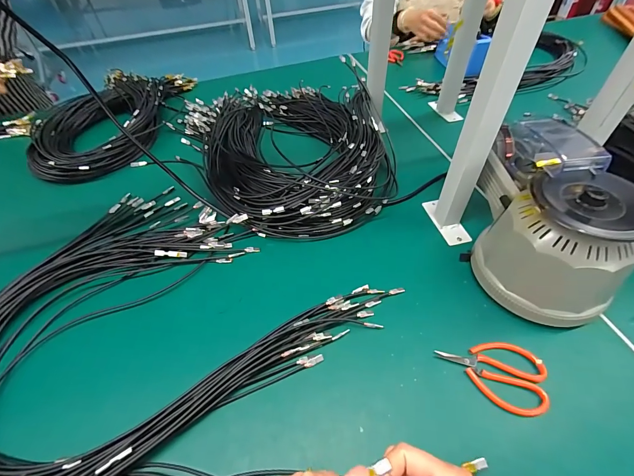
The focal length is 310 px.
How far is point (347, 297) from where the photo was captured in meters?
0.43

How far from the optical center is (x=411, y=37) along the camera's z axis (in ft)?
3.36

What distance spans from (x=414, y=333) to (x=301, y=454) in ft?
0.62

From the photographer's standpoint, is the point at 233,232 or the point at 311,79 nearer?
the point at 233,232

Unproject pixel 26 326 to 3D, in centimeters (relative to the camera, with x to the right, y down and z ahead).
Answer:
(-41.3, 12.6, 44.3)

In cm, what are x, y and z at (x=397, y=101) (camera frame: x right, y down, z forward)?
(20.4, -34.6, 79.3)

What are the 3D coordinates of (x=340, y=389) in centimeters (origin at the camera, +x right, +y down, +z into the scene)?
(2.7, 17.4, 35.7)

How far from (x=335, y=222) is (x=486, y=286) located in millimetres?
234

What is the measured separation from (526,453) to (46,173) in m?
0.92

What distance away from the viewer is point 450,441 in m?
0.33

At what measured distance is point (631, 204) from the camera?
0.33m

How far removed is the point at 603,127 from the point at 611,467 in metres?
0.40

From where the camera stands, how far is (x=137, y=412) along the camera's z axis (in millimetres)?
429

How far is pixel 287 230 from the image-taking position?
517 millimetres

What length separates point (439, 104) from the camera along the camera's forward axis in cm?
75.8

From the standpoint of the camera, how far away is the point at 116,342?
0.44 meters

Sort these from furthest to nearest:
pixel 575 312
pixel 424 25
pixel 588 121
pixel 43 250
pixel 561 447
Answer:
pixel 424 25, pixel 43 250, pixel 588 121, pixel 575 312, pixel 561 447

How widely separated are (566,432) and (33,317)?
683 millimetres

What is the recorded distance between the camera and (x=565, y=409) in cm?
32.8

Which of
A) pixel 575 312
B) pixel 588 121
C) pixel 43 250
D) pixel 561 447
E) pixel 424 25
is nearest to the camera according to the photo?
pixel 561 447

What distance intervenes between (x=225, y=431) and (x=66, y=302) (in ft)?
1.05

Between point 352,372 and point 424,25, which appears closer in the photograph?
point 352,372

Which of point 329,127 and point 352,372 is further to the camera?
point 329,127
